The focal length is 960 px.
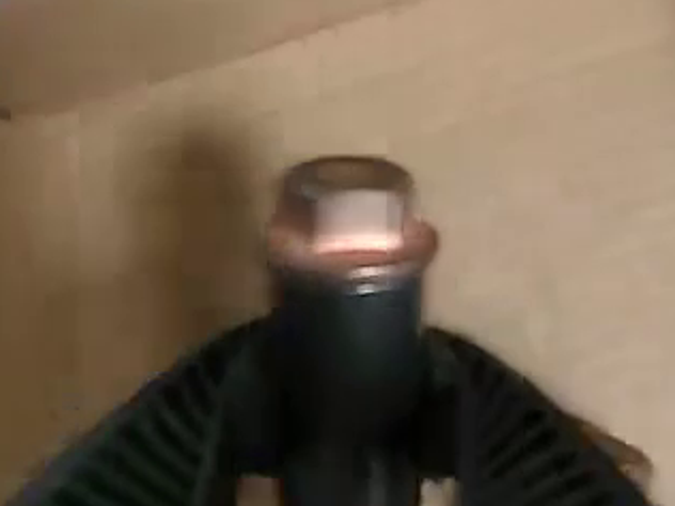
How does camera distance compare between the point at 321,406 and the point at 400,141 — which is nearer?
the point at 321,406

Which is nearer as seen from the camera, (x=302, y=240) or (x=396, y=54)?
(x=302, y=240)

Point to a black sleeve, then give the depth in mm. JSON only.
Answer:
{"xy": [349, 481], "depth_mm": 118}

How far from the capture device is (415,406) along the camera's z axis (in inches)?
4.74

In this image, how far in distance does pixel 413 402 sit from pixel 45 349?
6.7 centimetres

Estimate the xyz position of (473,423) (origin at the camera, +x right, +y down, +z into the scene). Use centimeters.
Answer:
(1.5, 1.9, 11.0)

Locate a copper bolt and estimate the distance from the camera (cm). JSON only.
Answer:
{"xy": [349, 216], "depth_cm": 10.9}

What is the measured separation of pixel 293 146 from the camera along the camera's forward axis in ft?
0.532

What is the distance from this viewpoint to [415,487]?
0.407 feet

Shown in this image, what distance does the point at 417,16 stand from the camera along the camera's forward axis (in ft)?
0.516

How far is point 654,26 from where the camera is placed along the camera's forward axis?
0.496 ft

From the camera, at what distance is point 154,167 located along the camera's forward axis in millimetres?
167

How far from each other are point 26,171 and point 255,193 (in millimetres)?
37

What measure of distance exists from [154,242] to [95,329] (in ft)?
0.059

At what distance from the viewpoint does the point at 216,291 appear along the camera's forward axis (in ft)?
0.539

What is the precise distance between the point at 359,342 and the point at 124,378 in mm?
67

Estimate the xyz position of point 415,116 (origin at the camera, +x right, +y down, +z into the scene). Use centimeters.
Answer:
(1.3, -2.3, 15.8)

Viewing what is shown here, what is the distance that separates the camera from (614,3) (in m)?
0.152
